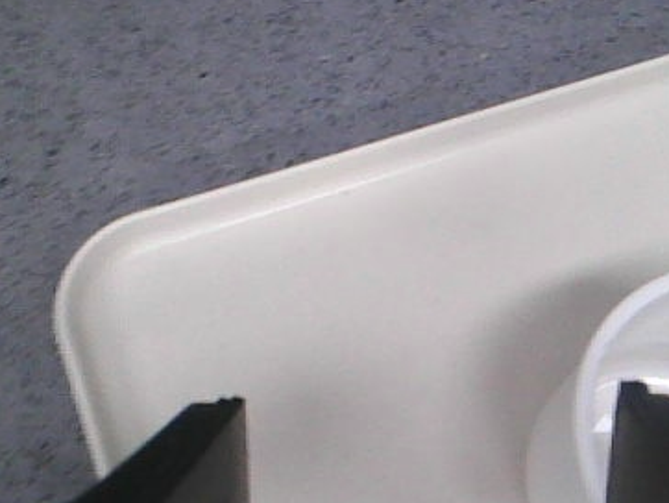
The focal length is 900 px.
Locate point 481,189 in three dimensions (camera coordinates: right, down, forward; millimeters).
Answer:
(53, -23, 325)

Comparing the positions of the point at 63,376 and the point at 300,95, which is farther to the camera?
the point at 300,95

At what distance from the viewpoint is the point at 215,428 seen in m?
0.107

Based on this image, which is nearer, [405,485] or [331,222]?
[405,485]

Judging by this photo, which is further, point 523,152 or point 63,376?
point 523,152

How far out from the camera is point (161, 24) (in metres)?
0.353

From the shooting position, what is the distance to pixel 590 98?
334 millimetres

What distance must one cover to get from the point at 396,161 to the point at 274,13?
81 millimetres

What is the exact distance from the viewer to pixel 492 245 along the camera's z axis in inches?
12.53

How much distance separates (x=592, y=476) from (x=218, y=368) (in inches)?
5.38

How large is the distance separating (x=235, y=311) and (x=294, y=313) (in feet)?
0.064

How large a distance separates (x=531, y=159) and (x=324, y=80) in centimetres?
8.4

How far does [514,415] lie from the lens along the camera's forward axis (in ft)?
0.975

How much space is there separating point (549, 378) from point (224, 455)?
0.213 meters

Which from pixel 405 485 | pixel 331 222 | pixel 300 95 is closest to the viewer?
pixel 405 485

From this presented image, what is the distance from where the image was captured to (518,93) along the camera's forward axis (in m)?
0.342

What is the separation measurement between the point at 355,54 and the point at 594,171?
101 mm

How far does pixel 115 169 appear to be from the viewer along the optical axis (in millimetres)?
331

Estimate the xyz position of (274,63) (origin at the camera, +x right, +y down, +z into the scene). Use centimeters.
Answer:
(-2.2, -7.1, 34.7)

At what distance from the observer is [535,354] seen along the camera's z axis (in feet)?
0.999

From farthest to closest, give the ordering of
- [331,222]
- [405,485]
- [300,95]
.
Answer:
[300,95], [331,222], [405,485]

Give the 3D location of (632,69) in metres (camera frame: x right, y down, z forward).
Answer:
(0.112, -0.069, 0.333)

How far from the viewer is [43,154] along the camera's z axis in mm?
333
